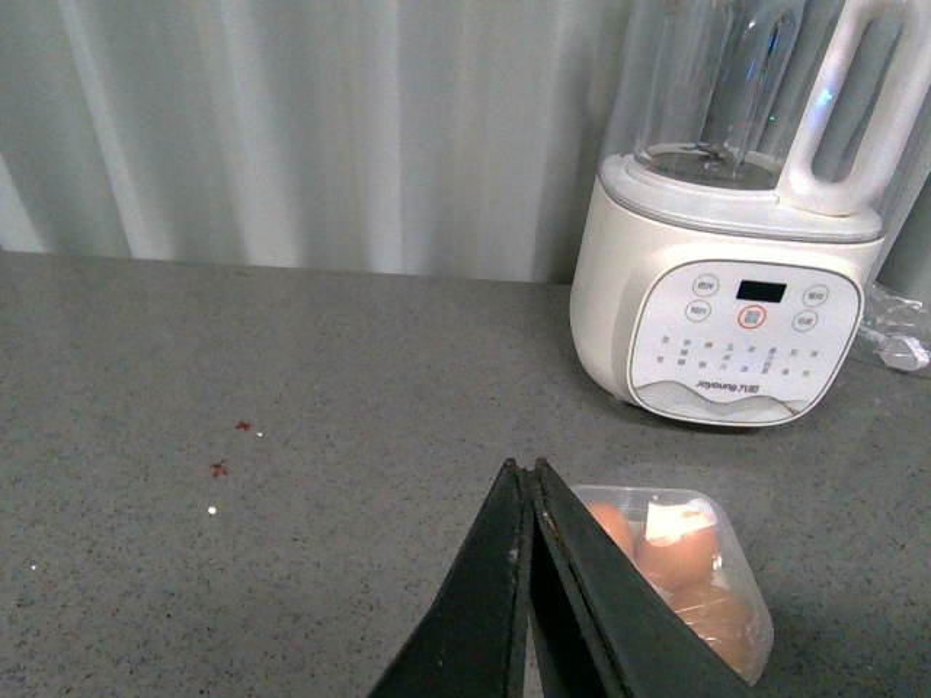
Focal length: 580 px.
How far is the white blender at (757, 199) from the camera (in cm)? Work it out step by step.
Actual size ≈ 20.0 cm
Edge pixels: (599, 165), (880, 226)
Size in the image = sqrt((880 - 599)^2 + (226 - 165)^2) = 288 px
Depth = focal length * actual size / size in the image = 580 * 20.0 / 288 = 40.3 cm
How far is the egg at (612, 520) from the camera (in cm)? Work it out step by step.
Actual size ≈ 2.9 cm
Edge pixels: (596, 502), (633, 545)
Size in the image = sqrt((633 - 596)^2 + (545 - 502)^2) = 57 px
Depth = focal length * actual size / size in the image = 580 * 2.9 / 57 = 29.5 cm
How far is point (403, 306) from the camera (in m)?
0.63
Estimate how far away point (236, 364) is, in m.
0.51
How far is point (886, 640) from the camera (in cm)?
32.3
